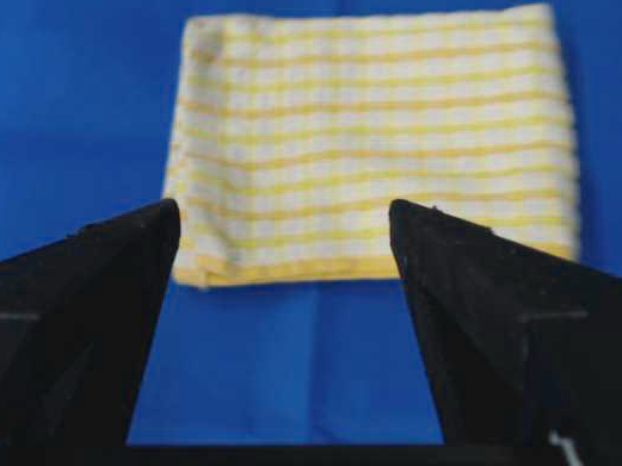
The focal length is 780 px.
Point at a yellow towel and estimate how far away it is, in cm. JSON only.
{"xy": [313, 120], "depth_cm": 35.5}
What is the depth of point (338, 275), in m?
0.322
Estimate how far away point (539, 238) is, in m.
0.320
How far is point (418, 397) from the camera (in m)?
0.301
